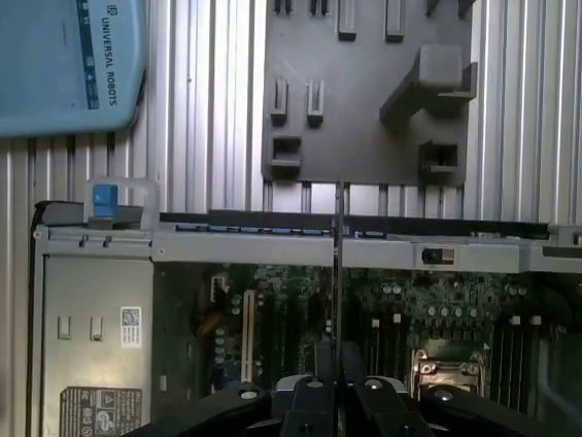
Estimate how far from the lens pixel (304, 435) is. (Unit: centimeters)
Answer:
Depth: 8.1 centimeters.
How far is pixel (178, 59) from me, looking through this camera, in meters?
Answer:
The camera is 0.415 meters from pixel (178, 59).
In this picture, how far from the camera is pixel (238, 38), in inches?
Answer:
Close to 16.3 inches.
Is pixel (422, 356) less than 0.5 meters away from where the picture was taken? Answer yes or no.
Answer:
Yes
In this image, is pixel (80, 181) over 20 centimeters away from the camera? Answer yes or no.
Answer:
Yes
